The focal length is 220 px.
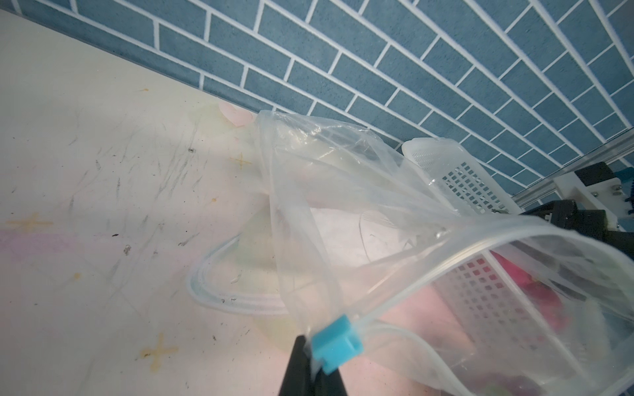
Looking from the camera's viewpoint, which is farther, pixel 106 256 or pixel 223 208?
pixel 223 208

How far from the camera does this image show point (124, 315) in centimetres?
16.7

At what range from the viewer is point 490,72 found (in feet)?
1.241

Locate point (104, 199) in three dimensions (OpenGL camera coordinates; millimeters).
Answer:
(-186, 11, -201)

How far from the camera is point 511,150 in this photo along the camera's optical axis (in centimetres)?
52.0

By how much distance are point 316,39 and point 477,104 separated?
12.98 inches

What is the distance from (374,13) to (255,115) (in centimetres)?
21.7

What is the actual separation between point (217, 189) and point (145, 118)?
0.118 metres

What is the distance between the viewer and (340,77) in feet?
1.205

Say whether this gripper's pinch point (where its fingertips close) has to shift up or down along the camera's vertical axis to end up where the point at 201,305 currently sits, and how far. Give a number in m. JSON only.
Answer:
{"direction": "down", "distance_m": 0.025}

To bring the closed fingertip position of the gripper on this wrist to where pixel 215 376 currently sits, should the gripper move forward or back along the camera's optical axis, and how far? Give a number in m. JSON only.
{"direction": "forward", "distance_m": 0.077}

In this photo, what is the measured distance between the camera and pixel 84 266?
170 mm

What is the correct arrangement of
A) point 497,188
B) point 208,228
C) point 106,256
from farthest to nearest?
point 497,188 → point 208,228 → point 106,256

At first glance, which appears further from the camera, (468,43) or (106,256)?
(468,43)

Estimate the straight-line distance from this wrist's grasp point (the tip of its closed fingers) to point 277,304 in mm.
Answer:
137

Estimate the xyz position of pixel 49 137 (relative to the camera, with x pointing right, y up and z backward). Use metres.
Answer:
(-0.242, 0.066, -0.206)

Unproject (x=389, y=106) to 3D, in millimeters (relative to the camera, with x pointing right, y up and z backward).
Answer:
(148, 185, -414)

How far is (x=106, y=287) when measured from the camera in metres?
0.170

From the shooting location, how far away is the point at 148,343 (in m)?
0.165

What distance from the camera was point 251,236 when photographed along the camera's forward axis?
248mm

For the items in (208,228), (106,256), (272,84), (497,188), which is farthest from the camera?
(497,188)

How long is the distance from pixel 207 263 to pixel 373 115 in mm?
378

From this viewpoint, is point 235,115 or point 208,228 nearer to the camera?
point 208,228

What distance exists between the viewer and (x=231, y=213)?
0.827 feet

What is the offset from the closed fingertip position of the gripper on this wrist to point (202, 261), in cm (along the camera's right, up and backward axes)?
(-10.3, 0.6, -11.6)

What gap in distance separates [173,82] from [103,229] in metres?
0.224

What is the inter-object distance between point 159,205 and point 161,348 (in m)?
0.121
